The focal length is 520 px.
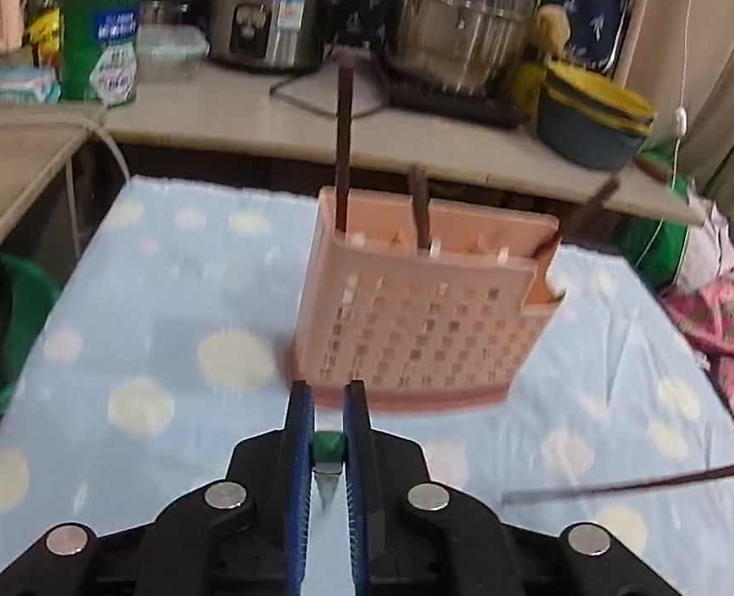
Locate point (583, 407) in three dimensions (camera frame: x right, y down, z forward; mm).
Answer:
(195, 100, 432)

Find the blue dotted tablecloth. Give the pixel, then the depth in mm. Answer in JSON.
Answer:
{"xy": [158, 388], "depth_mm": 349}

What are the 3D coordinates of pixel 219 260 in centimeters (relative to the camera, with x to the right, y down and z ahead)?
(-13.9, -3.4, 47.5)

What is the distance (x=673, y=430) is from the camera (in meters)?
0.430

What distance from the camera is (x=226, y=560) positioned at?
0.223ft

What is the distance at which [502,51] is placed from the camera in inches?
33.21

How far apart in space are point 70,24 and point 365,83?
584 mm

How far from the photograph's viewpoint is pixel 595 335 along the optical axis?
0.531 m

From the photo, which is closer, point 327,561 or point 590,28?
point 327,561

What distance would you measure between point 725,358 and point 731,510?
0.668 meters

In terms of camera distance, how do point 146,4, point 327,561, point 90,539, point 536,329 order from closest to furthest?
1. point 90,539
2. point 327,561
3. point 536,329
4. point 146,4

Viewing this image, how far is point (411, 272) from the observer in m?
0.308

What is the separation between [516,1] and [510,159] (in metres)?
0.294

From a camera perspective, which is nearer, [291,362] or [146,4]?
[291,362]

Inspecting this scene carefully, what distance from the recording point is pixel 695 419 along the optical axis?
450mm

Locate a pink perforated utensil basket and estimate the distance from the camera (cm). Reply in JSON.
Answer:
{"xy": [424, 316], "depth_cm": 33.3}

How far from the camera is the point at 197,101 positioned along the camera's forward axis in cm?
74.5

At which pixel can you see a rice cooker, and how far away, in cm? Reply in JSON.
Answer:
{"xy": [272, 4], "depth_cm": 80.5}

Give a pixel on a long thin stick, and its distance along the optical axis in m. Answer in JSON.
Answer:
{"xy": [649, 485], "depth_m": 0.375}

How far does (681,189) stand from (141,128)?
1106mm

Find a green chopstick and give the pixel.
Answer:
[329,448]

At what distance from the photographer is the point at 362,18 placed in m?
1.121
